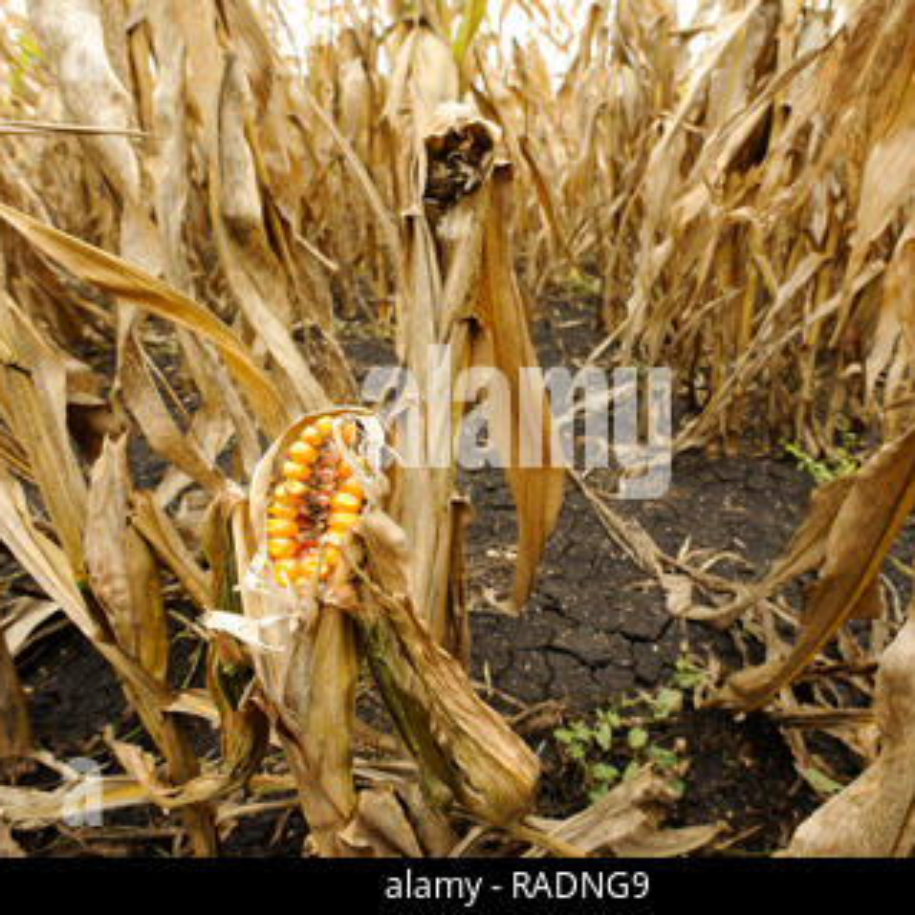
Say the depth of the corn cob. Give it in cm.
42.9cm
Does the corn cob stretch wider than 8cm? Answer yes or no.
no
For the small green plant at [629, 735], is its width over 5cm? Answer yes or no.
yes
